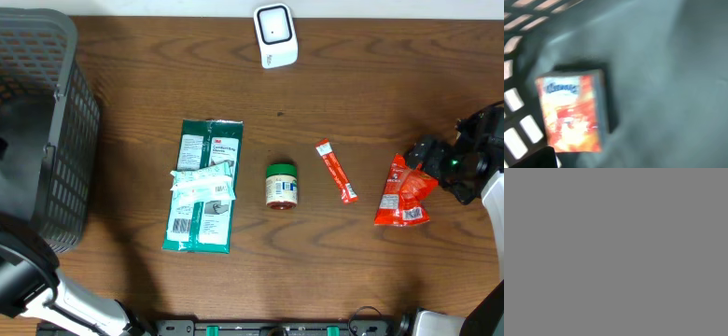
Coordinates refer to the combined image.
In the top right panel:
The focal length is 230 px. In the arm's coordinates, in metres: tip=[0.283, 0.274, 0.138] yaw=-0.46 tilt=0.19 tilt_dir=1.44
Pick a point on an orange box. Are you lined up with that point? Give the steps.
Orange box: pixel (570, 113)
Spot straight below the gripper: (652, 80)
Error right in the image ~ -0.070 m
Error up in the image ~ -0.025 m
Image right, in the arm's axes = (cos(yaw), sin(yaw)) = (cos(-0.46), sin(-0.46)) = (0.896, -0.444)
Image up, in the arm's axes = (-sin(yaw), cos(yaw)) = (0.444, 0.896)
Move = error right * image right + error up * image up = -0.070 * (0.896, -0.444) + (-0.025) * (0.444, 0.896) = (-0.074, 0.009) m
Goal = tip + move = (0.283, 0.274) + (-0.074, 0.009) = (0.209, 0.283) m
Distance to move = sqrt((-0.074)**2 + 0.009**2) = 0.075 m
Lined up (within 0.02 m)? 0.075 >= 0.02, so no
